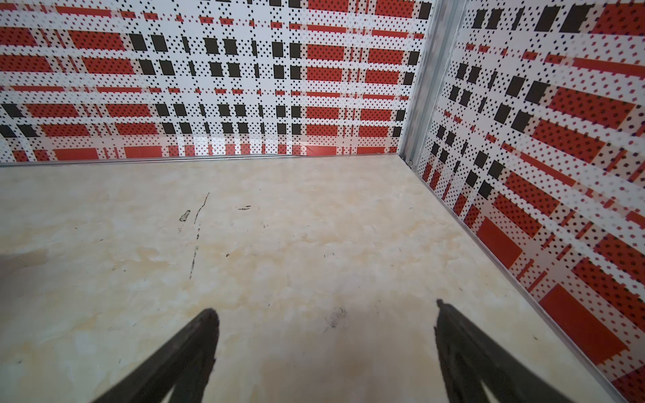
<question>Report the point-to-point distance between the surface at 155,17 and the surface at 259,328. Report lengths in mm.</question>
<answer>445 millimetres.</answer>
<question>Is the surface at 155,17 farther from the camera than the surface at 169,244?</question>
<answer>Yes.</answer>
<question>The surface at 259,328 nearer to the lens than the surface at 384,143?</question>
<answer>Yes.</answer>
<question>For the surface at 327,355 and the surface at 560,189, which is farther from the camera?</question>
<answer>The surface at 560,189.</answer>
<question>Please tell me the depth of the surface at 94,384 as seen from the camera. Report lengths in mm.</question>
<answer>168 millimetres.</answer>
